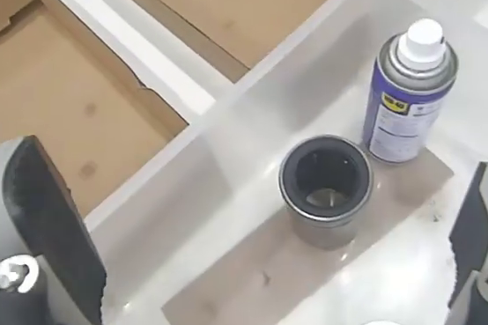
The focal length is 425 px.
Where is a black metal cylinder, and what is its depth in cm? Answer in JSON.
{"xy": [324, 190], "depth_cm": 26.9}
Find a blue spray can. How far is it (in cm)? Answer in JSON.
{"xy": [409, 90], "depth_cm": 22.0}
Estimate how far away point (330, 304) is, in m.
0.269
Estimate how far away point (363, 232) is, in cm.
28.6
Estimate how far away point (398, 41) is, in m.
0.224
